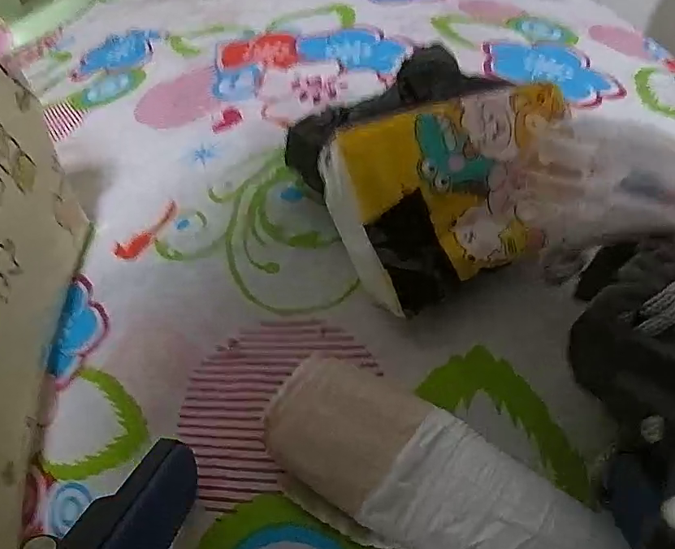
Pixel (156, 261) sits 165 millimeters from the camera.
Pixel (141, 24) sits 345 millimeters from the camera.
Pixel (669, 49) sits 636 millimeters from the camera.
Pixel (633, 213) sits 103 millimeters from the camera.
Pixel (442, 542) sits 91 millimeters from the camera.
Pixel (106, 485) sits 113 millimeters from the camera.
